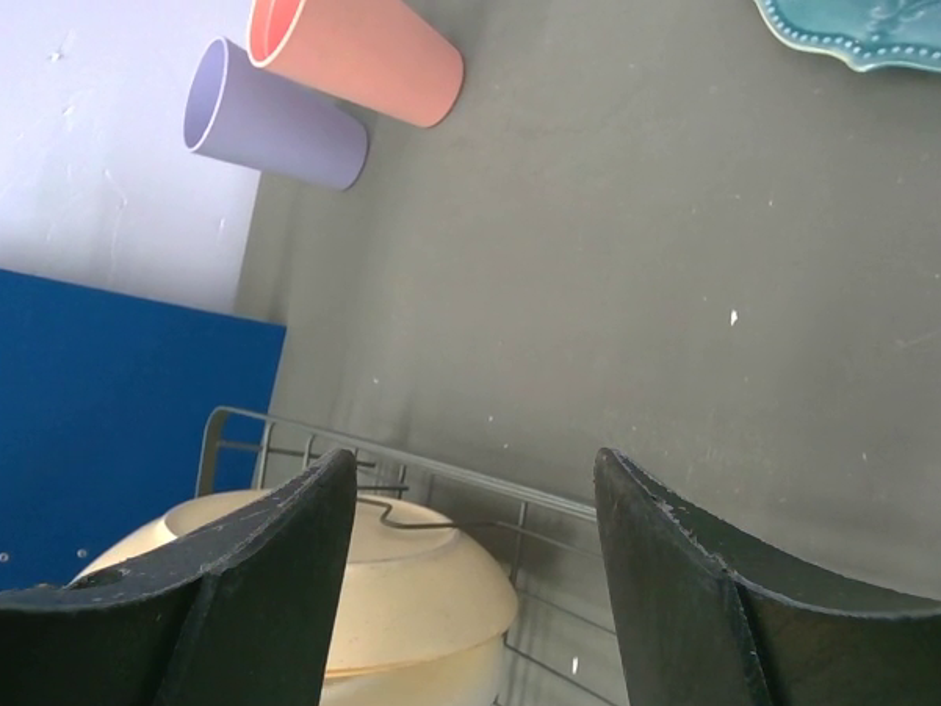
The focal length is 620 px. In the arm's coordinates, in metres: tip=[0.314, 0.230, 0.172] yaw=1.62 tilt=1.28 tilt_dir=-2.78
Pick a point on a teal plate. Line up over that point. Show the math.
Teal plate: pixel (930, 35)
Going straight down, the gripper lands at: (748, 501)
Error right in the image ≈ 0.095 m
Error up in the image ≈ 0.154 m
Image right, in the arm's axes = (cos(yaw), sin(yaw)) = (cos(1.62), sin(1.62)) = (-0.049, 0.999)
Image up, in the arm's axes = (-sin(yaw), cos(yaw)) = (-0.999, -0.049)
Move = error right * image right + error up * image up = 0.095 * (-0.049, 0.999) + 0.154 * (-0.999, -0.049) = (-0.159, 0.087) m
New position = tip + move = (0.314, 0.230) + (-0.159, 0.087) = (0.155, 0.317) m
Distance to move = sqrt((-0.159)^2 + 0.087^2) = 0.181 m
Already lined up (within 0.02 m)? 0.181 >= 0.02, so no
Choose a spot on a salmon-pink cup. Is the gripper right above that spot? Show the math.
Salmon-pink cup: pixel (370, 54)
Going straight down, the gripper lands at: (748, 501)
Error right in the image ≈ -0.169 m
Error up in the image ≈ 0.281 m
Image right, in the arm's axes = (cos(yaw), sin(yaw)) = (cos(1.62), sin(1.62)) = (-0.049, 0.999)
Image up, in the arm's axes = (-sin(yaw), cos(yaw)) = (-0.999, -0.049)
Move = error right * image right + error up * image up = -0.169 * (-0.049, 0.999) + 0.281 * (-0.999, -0.049) = (-0.272, -0.183) m
New position = tip + move = (0.314, 0.230) + (-0.272, -0.183) = (0.042, 0.047) m
Distance to move = sqrt((-0.272)^2 + (-0.183)^2) = 0.328 m
Lined up (within 0.02 m)? 0.328 >= 0.02, so no
